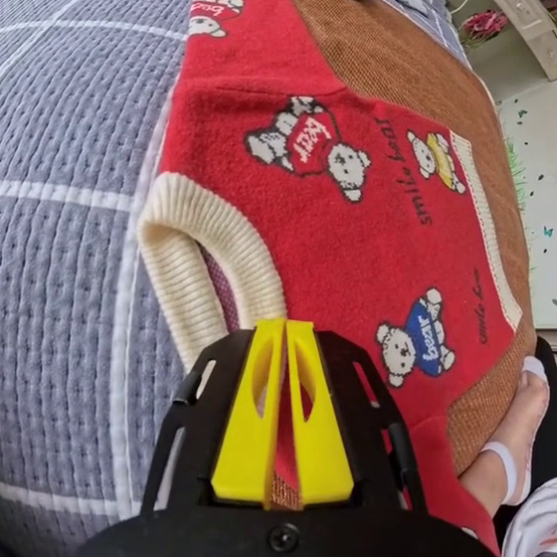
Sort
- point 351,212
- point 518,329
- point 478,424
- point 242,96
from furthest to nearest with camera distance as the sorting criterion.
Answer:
point 518,329 > point 478,424 > point 351,212 > point 242,96

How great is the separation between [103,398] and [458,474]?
693 millimetres

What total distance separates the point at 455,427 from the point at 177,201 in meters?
0.616

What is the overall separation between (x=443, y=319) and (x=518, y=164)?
268.3 centimetres

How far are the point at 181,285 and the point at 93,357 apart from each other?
0.373 ft

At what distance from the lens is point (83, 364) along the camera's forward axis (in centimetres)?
22.6

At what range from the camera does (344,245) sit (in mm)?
379

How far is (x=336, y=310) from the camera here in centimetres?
35.3

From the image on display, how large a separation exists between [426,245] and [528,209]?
242.1 cm

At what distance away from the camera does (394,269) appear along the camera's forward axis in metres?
0.417

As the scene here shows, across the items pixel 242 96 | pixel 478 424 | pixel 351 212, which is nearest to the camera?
pixel 242 96

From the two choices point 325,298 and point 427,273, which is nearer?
point 325,298

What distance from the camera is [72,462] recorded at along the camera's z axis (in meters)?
0.194

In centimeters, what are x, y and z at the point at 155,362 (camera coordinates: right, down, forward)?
(-12.5, 8.1, 25.7)

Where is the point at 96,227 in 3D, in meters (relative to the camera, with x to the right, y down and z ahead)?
(-0.186, -0.058, 0.255)

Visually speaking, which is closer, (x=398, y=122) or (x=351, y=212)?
(x=351, y=212)

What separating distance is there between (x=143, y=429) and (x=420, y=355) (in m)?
0.409

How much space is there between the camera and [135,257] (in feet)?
0.882

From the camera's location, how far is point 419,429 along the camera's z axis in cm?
35.2

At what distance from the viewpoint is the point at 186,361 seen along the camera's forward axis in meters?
0.250

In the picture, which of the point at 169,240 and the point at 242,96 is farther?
the point at 242,96

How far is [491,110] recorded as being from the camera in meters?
0.885

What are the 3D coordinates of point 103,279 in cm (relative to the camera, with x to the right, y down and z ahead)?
(-17.5, -0.4, 25.2)
